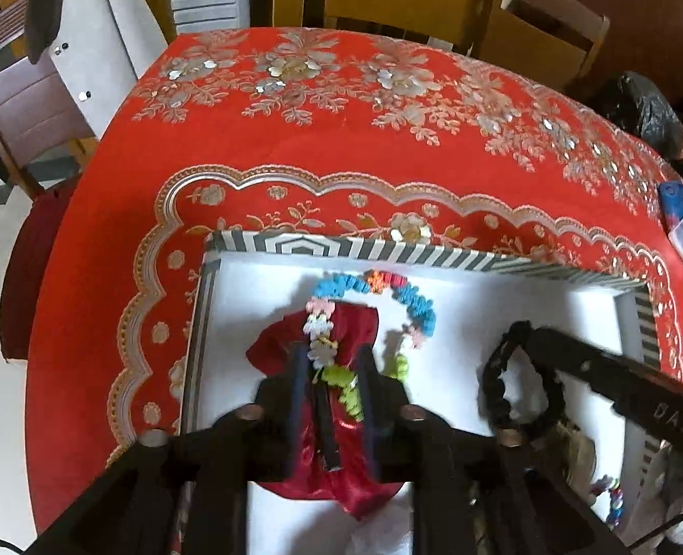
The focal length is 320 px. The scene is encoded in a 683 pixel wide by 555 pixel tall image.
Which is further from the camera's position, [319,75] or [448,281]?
[319,75]

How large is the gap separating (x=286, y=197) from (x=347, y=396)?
12.3cm

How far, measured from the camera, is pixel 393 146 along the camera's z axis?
22.2cm

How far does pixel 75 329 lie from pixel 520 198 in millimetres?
334

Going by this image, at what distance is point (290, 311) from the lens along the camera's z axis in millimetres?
162

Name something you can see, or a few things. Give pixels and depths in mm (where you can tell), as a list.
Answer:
- little red satin pouch (348, 323): 152 mm
- striped box (435, 253): 152 mm
- colourful beaded bracelet (415, 302)

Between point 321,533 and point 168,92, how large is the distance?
0.345 m

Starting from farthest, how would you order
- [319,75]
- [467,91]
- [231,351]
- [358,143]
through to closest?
[467,91] > [319,75] > [358,143] > [231,351]

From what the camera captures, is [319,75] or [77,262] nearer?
[77,262]

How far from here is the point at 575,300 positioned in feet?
0.629

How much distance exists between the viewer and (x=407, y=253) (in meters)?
0.154

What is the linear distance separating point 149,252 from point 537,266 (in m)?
0.229

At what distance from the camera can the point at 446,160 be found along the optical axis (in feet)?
0.740

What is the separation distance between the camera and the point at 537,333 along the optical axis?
0.497 ft

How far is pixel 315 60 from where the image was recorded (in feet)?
0.841

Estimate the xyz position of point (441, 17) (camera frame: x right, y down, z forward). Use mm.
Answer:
(243, -607, 530)

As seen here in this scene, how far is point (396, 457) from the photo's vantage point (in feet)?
0.218

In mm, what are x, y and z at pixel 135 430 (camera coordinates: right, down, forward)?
(-109, 82, 128)
